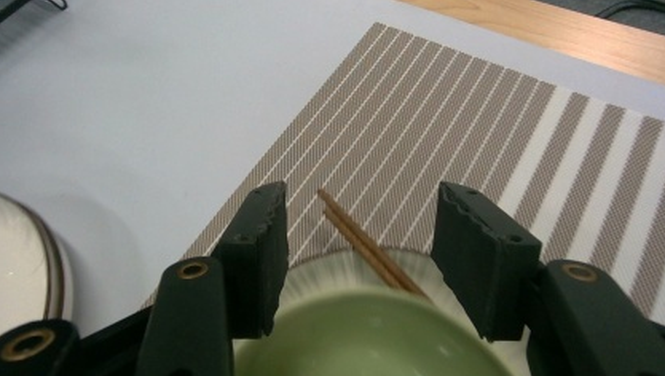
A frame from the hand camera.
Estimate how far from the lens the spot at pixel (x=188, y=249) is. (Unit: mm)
222
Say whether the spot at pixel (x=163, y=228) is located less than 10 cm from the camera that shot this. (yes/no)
No.
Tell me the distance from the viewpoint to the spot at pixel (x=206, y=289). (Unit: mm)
62
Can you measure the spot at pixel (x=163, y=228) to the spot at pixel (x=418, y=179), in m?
0.173
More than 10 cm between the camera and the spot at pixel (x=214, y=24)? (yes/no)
Yes.
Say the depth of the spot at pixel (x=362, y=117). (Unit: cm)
25.5
